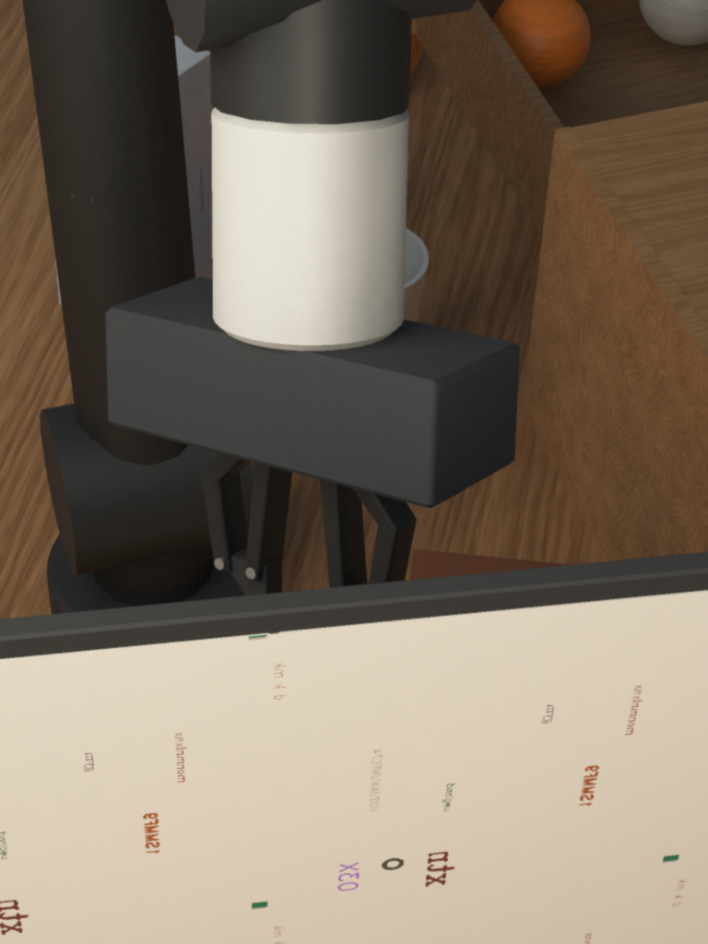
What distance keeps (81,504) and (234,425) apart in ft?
1.085

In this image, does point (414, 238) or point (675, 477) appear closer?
point (675, 477)

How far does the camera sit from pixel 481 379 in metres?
0.731

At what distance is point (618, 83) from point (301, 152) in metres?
0.697

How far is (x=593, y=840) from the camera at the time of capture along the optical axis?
71.3 cm

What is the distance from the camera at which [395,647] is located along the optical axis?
0.623 metres

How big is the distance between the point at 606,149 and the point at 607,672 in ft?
1.845

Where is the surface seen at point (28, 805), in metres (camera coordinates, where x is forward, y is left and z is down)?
(0.651, 0.100, 0.102)

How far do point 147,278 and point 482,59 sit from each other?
0.357 metres

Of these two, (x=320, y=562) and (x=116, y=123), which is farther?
(x=320, y=562)

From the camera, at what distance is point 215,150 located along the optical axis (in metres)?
0.733

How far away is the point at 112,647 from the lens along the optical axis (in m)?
0.604

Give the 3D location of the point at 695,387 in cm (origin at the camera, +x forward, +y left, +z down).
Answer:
(106.3, -17.1, -4.2)

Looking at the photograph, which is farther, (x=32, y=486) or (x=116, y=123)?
(x=32, y=486)

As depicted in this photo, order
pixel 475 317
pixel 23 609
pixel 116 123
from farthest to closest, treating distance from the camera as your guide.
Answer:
pixel 475 317, pixel 23 609, pixel 116 123

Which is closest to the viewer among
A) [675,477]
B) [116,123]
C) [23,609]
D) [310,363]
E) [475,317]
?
[310,363]

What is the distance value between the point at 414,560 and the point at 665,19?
0.444m

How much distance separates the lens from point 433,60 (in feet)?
4.522

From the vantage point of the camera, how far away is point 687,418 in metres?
1.081

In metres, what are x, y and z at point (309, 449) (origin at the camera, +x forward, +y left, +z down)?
(0.745, 0.016, -0.008)

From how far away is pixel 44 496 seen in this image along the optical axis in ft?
4.122

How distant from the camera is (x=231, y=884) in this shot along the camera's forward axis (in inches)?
27.54

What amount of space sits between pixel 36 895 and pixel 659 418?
52.8 cm
